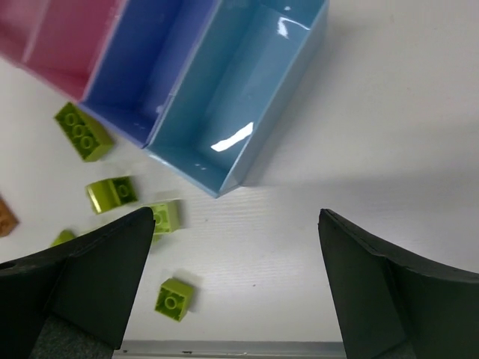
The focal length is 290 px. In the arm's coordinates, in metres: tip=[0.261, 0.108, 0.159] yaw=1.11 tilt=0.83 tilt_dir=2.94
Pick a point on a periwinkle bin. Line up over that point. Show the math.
Periwinkle bin: at (159, 33)
Spot straight below the gripper: (281, 186)
Error right in the picture ≈ -0.119 m
Error up in the picture ≈ 0.151 m
Picture right, in the arm's axes = (cos(yaw), sin(yaw)) = (cos(1.11), sin(1.11)) = (0.445, 0.896)
Picture up, in the arm's axes = (-sin(yaw), cos(yaw)) = (-0.896, 0.445)
Move = error right * picture right + error up * picture up = -0.119 * (0.445, 0.896) + 0.151 * (-0.896, 0.445) = (-0.188, -0.039) m
Target = tip + move = (0.261, 0.108) + (-0.188, -0.039) = (0.073, 0.069) m
Length of the move = sqrt((-0.188)^2 + (-0.039)^2) = 0.192 m
Lined up before the move (within 0.02 m)? 0.192 >= 0.02, so no
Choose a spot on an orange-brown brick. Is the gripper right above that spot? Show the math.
Orange-brown brick: at (9, 222)
Spot straight below the gripper: (281, 186)
Error right in the picture ≈ -0.345 m
Error up in the picture ≈ -0.056 m
Picture right, in the arm's axes = (cos(yaw), sin(yaw)) = (cos(1.11), sin(1.11)) = (0.445, 0.896)
Picture up, in the arm's axes = (-sin(yaw), cos(yaw)) = (-0.896, 0.445)
Move = error right * picture right + error up * picture up = -0.345 * (0.445, 0.896) + (-0.056) * (-0.896, 0.445) = (-0.103, -0.334) m
Target = tip + move = (0.261, 0.108) + (-0.103, -0.334) = (0.158, -0.226) m
Length of the move = sqrt((-0.103)^2 + (-0.334)^2) = 0.350 m
Lined up (within 0.02 m)? 0.350 >= 0.02, so no
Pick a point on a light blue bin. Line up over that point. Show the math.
Light blue bin: at (258, 45)
Spot straight below the gripper: (281, 186)
Error right in the picture ≈ -0.023 m
Error up in the picture ≈ 0.136 m
Picture right, in the arm's axes = (cos(yaw), sin(yaw)) = (cos(1.11), sin(1.11)) = (0.445, 0.896)
Picture up, in the arm's axes = (-sin(yaw), cos(yaw)) = (-0.896, 0.445)
Move = error right * picture right + error up * picture up = -0.023 * (0.445, 0.896) + 0.136 * (-0.896, 0.445) = (-0.132, 0.040) m
Target = tip + move = (0.261, 0.108) + (-0.132, 0.040) = (0.129, 0.148) m
Length of the move = sqrt((-0.132)^2 + 0.040^2) = 0.138 m
Lined up before the move (within 0.02 m)? 0.138 >= 0.02, so no
